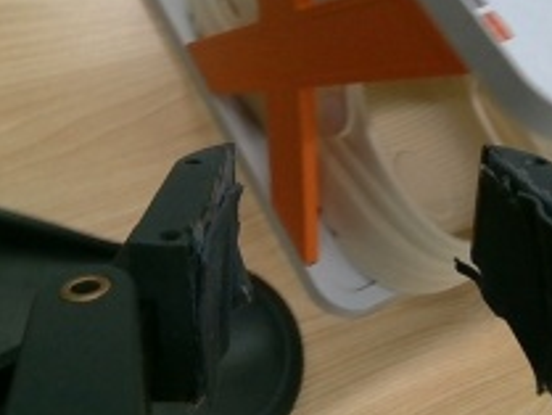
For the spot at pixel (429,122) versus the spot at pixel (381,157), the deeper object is the spot at pixel (429,122).
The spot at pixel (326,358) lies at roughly 27 centimetres from the camera.
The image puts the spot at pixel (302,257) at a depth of 28 centimetres.
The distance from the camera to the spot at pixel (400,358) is 28 centimetres.
